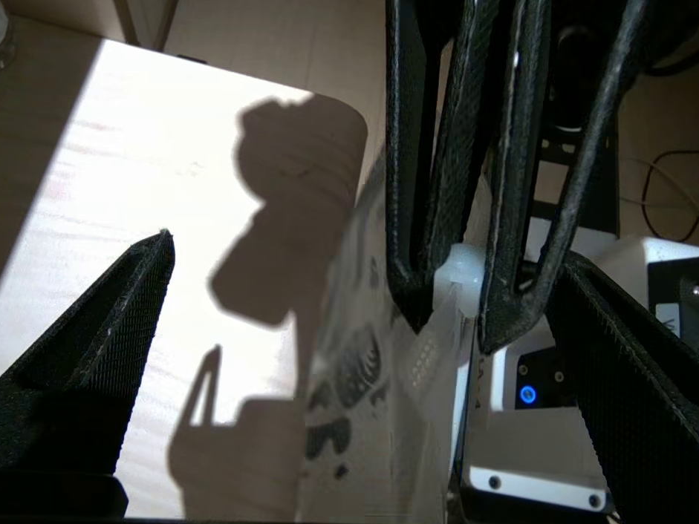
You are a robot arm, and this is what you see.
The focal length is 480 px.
Tell me the distance from the camera to point x=350, y=121.
1: 0.361 meters
2: 0.168 meters
3: 0.078 meters
4: 0.776 meters

1

Distance of point x=343, y=142 from the lens?
1: 0.353 meters
2: 0.165 meters
3: 0.242 meters

1

Depth check: is point x=243, y=292 in front of point x=246, y=21 from the camera's point of view?
1: Yes
2: No

1

